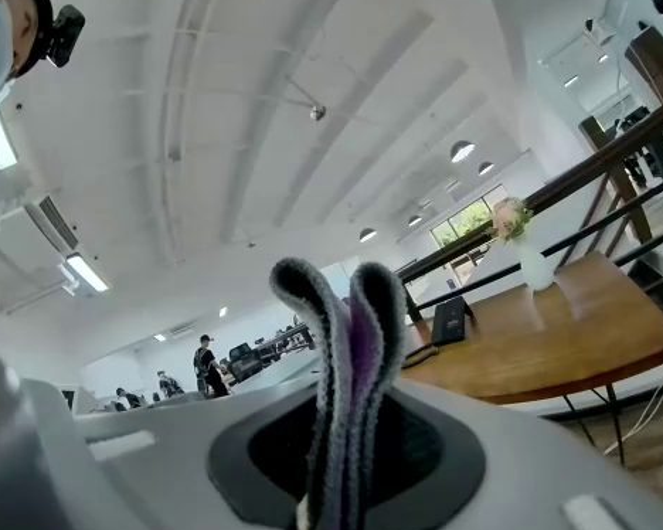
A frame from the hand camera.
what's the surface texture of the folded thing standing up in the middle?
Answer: fuzzy, like felt
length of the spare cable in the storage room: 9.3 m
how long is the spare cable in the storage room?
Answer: 9.3 m
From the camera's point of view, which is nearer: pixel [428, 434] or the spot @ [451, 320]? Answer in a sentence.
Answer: Out of pixel [428, 434] and the spot @ [451, 320], closest to the camera is pixel [428, 434].
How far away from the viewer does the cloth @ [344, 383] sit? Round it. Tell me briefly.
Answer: The z-distance from the camera to the cloth @ [344, 383] is 8cm.
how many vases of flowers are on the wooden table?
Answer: there is one vase of flowers.
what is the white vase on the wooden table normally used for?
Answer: it's used for holding flowers.
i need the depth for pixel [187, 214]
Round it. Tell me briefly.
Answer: In camera coordinates, pixel [187, 214] has a depth of 419cm.
